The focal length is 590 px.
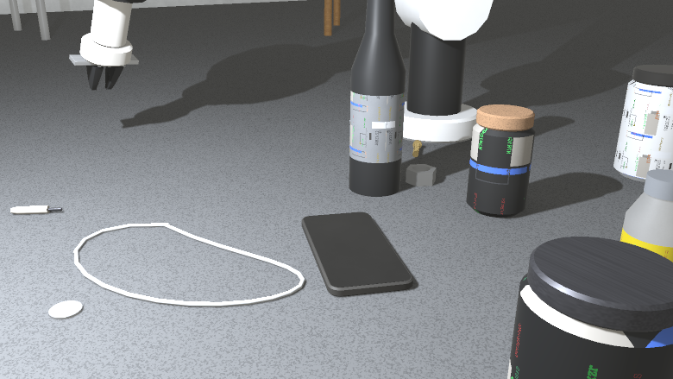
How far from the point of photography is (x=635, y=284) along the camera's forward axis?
30.3cm

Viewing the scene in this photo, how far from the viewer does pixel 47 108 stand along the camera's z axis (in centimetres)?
106.3

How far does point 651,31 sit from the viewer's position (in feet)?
7.588

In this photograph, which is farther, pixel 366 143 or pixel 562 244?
pixel 366 143

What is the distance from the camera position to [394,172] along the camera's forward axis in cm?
67.1

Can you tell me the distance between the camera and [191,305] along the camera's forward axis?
453 millimetres

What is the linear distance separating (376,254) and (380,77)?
7.95 inches

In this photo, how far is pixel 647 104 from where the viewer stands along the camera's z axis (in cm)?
69.4

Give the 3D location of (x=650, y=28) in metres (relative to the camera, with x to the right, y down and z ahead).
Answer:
(1.274, -0.654, 2.435)

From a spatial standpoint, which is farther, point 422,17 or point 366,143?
point 422,17

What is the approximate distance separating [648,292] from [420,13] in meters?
0.589

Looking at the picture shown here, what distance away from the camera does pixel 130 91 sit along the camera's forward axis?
1.202m

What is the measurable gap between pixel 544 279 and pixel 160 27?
7.759 ft

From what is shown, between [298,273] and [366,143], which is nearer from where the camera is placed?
[298,273]

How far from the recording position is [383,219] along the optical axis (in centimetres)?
61.3

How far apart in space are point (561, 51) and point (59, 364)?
172.1 centimetres

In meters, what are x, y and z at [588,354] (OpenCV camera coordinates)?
(0.123, 0.080, 0.295)
